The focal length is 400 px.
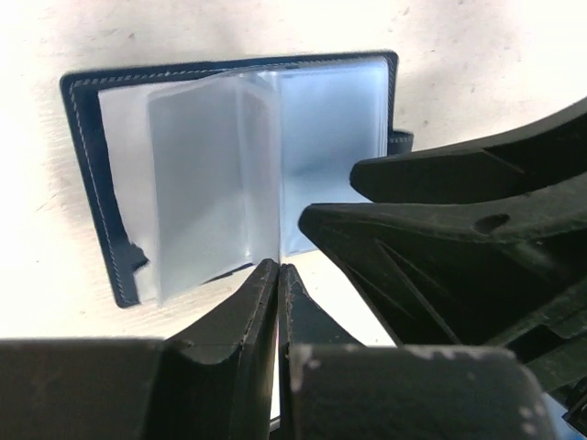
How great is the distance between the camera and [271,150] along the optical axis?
0.19m

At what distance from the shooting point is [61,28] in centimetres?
14.4

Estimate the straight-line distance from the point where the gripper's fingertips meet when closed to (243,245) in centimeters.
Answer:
7.1

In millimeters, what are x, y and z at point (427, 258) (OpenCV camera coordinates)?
(44, 13, 130)

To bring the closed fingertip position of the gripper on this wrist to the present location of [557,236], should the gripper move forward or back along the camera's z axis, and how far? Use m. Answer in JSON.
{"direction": "back", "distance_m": 0.050}

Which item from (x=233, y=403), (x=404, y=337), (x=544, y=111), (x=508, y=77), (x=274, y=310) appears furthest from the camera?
(x=544, y=111)

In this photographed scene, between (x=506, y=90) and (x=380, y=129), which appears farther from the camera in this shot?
(x=506, y=90)

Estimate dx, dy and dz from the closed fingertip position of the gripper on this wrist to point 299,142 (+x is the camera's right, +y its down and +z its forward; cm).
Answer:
(0.9, -5.7, 4.5)

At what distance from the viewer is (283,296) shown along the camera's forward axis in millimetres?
105

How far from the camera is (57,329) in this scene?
0.638 feet

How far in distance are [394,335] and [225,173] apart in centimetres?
10.7

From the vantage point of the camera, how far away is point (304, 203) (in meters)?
0.21

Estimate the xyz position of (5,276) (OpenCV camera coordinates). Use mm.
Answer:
(-128, 25, 173)

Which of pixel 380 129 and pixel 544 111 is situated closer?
pixel 380 129

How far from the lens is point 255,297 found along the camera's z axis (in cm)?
10.3

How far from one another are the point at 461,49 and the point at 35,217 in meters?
0.23

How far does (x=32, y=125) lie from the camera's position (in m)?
0.15

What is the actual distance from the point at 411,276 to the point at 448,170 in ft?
0.17

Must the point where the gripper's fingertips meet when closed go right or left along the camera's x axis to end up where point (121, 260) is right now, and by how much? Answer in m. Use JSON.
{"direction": "left", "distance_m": 0.077}

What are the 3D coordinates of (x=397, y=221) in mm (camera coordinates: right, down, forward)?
(34, 1, 130)

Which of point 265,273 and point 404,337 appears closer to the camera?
point 265,273

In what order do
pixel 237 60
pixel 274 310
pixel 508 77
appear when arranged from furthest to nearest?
pixel 508 77
pixel 237 60
pixel 274 310

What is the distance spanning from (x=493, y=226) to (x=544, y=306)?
0.02 m

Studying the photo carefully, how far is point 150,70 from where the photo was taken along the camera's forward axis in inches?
6.41

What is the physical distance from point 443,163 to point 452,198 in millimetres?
17

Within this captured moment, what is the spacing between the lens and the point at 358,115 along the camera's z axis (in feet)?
0.66

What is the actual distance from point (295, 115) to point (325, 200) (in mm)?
48
